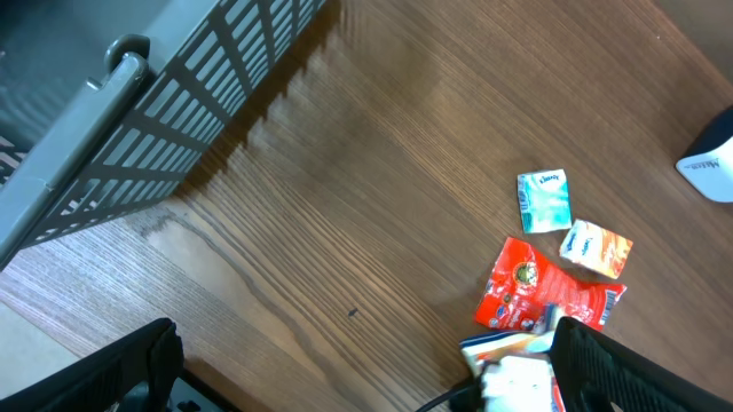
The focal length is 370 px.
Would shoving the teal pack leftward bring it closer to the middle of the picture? yes
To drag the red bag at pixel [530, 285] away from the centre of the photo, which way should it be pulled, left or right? right
